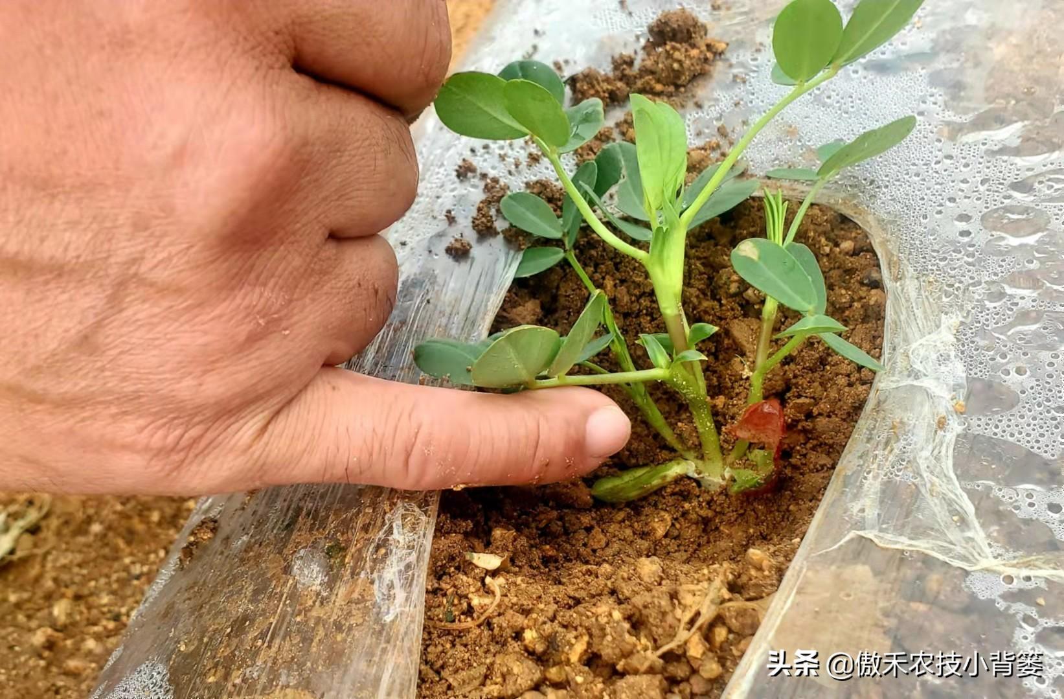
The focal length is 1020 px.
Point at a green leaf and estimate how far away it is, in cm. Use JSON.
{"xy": [658, 149], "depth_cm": 18.5}
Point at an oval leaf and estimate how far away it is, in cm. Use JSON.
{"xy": [868, 145], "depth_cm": 19.7}
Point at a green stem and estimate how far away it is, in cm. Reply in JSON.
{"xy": [746, 142], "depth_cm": 18.4}
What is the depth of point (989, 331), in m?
0.196
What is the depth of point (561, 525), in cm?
21.4
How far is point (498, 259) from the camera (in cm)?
24.5
